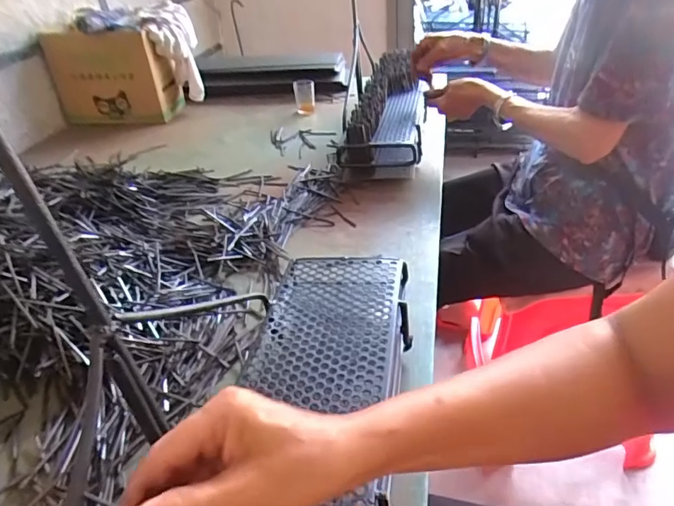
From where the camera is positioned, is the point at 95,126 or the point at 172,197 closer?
the point at 172,197

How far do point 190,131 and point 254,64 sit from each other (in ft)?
1.039

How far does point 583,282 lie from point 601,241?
0.274ft

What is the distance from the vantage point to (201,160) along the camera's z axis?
4.086 feet

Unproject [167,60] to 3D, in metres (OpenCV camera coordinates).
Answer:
(-0.485, -0.549, 1.397)

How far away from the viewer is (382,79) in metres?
1.167

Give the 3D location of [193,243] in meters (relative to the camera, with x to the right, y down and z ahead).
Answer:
(-0.239, -0.016, 0.814)

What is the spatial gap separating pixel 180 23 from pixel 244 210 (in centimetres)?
77.2

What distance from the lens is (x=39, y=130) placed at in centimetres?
143.0

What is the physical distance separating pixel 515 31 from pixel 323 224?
1.944 metres

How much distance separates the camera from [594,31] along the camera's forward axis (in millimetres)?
713

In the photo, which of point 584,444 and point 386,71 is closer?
point 584,444

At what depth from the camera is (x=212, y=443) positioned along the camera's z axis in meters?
0.259

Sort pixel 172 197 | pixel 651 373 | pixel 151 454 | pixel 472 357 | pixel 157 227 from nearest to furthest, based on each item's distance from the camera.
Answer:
pixel 151 454 < pixel 651 373 < pixel 157 227 < pixel 172 197 < pixel 472 357

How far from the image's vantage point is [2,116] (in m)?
1.330

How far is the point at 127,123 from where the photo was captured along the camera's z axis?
142.9 cm

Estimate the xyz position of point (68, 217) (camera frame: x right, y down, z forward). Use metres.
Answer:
(-0.413, -0.054, 0.752)

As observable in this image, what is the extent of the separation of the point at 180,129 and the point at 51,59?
42.6 cm

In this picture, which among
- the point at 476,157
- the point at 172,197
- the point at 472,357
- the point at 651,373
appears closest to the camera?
the point at 651,373

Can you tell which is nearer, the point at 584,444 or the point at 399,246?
the point at 584,444

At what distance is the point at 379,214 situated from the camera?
2.882ft

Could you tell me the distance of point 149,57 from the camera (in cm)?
134.1

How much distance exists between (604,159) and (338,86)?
94.1 cm
